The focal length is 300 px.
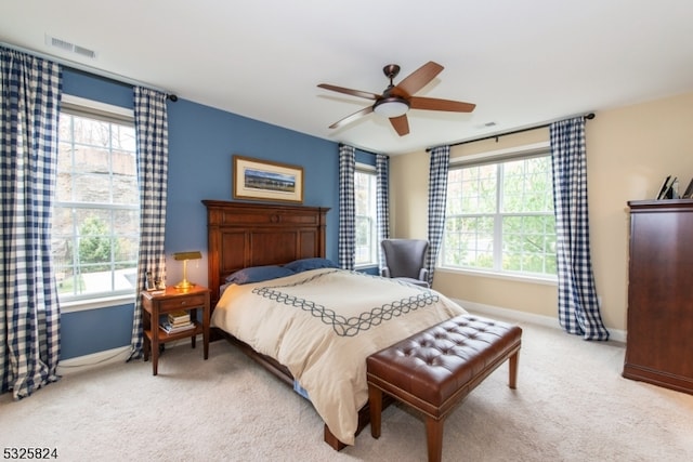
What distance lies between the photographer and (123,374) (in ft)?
8.41

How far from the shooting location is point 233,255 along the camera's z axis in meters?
3.50

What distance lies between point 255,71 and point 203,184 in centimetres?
138

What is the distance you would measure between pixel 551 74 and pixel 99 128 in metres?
4.03

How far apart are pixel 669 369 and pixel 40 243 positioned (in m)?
5.04

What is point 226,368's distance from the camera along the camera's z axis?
272 centimetres

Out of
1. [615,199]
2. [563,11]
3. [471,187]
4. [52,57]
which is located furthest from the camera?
[471,187]

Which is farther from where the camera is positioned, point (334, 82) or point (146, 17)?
point (334, 82)

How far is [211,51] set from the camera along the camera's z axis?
232cm

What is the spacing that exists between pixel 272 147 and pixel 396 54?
2147 mm

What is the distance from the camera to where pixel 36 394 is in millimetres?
2258

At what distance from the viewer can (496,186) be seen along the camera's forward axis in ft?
14.3

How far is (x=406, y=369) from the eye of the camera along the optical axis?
1.70m

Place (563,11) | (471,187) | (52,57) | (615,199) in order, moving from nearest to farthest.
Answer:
(563,11), (52,57), (615,199), (471,187)

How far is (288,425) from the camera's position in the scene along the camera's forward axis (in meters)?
1.97

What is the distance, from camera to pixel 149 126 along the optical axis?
2881 millimetres

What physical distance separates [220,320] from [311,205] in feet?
6.62

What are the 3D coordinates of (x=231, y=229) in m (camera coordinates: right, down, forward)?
(-1.32, -0.01, 3.47)

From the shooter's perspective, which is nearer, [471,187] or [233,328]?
[233,328]

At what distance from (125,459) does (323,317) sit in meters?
1.32

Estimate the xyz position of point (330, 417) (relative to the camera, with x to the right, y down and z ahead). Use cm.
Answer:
(-9, 106, 174)

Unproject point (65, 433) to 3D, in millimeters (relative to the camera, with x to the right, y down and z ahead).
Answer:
(-1721, 1240, 1864)

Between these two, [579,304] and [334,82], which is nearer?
[334,82]
